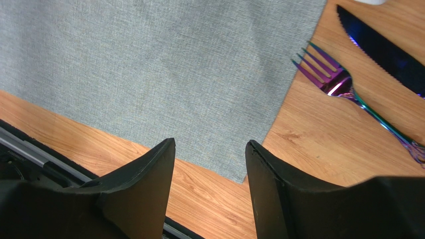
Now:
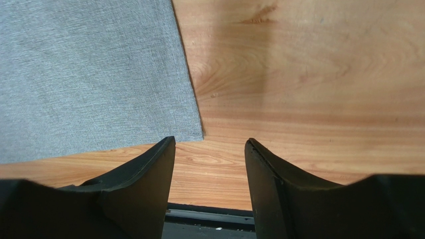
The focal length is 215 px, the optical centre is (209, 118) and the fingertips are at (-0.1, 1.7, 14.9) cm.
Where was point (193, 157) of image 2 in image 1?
[194, 187]
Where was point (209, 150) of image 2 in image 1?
[208, 188]
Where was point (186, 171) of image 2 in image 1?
[188, 196]
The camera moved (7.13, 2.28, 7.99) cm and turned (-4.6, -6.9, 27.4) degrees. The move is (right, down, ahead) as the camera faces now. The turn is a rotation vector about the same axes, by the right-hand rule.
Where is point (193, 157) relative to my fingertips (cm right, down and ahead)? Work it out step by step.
Same point in image 1: (194, 187)
Lens distortion: small
Without the rotation = (194, 187) rotated by (4.6, 6.9, -27.4) degrees = (248, 163)
Shift in x = 248 - 193 = 55 px
Pixels from centre = 248 - 209 = 39 px
Depth = (focal length · move right - pixels from centre · move ahead) / shift = (215 · 7.13 - 39 · 7.99) / 55 = (1532.95 - 311.61) / 55 = 1221.34 / 55 = 22.2 cm
Right of the camera = (x - centre x) · depth / focal length = (193 - 209) · 22.2 / 215 = -1.7 cm
Down from the camera = (y - centre y) · depth / focal length = (157 - 118) · 22.2 / 215 = 4.0 cm
From the fingertips = (right, down, depth) - fingertips = (-1.7, 4.0, 22.2) - (-0.1, 1.7, 14.9) = (-1.6, 2.3, 7.3) cm
Between the fingers? no
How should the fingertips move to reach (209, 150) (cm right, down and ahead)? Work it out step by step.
Same point in image 1: (208, 188)
Lens distortion: small
Without the rotation = (208, 188) rotated by (4.6, 6.9, -27.4) degrees = (261, 158)
Shift in x = 261 - 209 = 52 px
Pixels from centre = 261 - 209 = 52 px
Depth = (focal length · move right - pixels from centre · move ahead) / shift = (215 · 7.13 - 52 · 7.99) / 52 = (1532.95 - 415.48) / 52 = 1117.47 / 52 = 21.5 cm
Right of the camera = (x - centre x) · depth / focal length = (209 - 209) · 21.5 / 215 = 0.0 cm
Down from the camera = (y - centre y) · depth / focal length = (150 - 118) · 21.5 / 215 = 3.2 cm
From the fingertips = (right, down, depth) - fingertips = (0.0, 3.2, 21.5) - (-0.1, 1.7, 14.9) = (0.1, 1.5, 6.6) cm
Between the fingers? no
